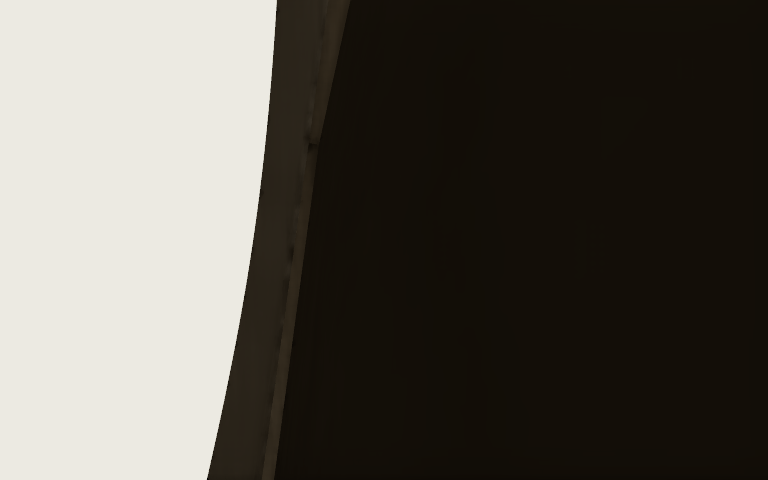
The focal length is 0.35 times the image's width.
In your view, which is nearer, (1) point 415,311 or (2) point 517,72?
(2) point 517,72

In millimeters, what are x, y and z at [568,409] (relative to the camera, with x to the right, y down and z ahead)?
(51, 47, 80)

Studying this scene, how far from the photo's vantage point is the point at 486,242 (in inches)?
4.88

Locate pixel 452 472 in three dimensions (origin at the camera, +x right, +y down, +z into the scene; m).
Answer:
(0.030, 0.100, 0.125)

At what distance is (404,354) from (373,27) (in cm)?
53.0

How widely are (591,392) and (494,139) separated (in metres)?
0.099

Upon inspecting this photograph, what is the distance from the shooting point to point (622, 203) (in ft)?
0.242

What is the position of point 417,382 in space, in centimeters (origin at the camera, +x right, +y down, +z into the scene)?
(1.9, 8.2, 16.7)

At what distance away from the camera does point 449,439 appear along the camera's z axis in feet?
0.428

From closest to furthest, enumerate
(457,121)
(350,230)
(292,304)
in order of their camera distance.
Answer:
(457,121)
(350,230)
(292,304)

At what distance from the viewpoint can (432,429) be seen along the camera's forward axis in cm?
14.5

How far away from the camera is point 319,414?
0.492 m

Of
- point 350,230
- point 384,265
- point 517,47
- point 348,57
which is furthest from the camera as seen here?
point 348,57

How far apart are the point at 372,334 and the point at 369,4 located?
63.7 cm

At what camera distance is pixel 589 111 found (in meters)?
0.086

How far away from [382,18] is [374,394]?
0.486 meters

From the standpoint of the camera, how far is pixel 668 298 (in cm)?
6.2

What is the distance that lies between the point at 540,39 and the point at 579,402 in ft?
0.404

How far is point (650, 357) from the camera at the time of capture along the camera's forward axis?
0.210ft

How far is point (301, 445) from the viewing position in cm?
68.7

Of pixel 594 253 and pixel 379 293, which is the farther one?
pixel 379 293

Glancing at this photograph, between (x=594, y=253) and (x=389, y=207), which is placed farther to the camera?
(x=389, y=207)

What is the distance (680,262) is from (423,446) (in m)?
0.143
